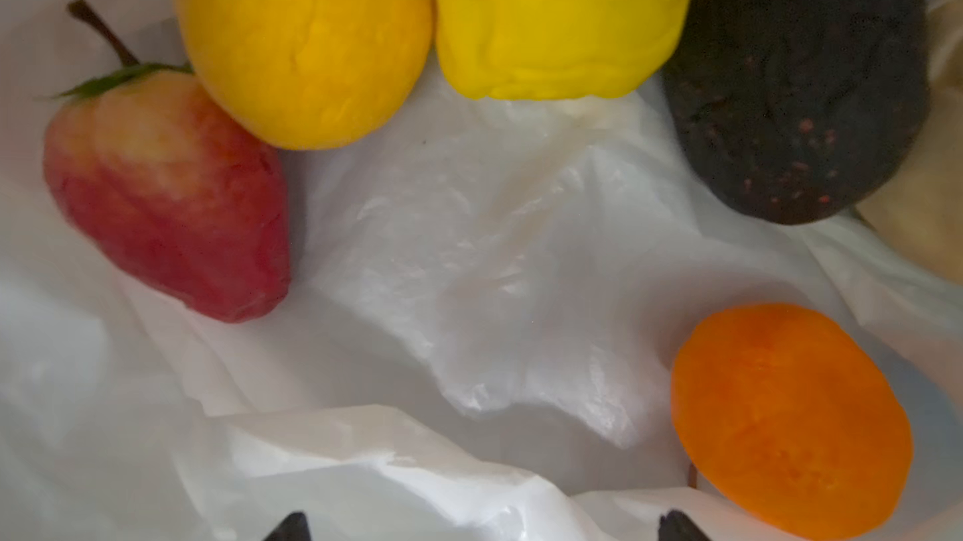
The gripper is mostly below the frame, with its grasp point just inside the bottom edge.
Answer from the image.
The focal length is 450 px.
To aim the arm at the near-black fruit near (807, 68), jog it 74 mm to the right and 82 mm up.
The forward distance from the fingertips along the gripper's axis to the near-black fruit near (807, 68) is 47 mm.
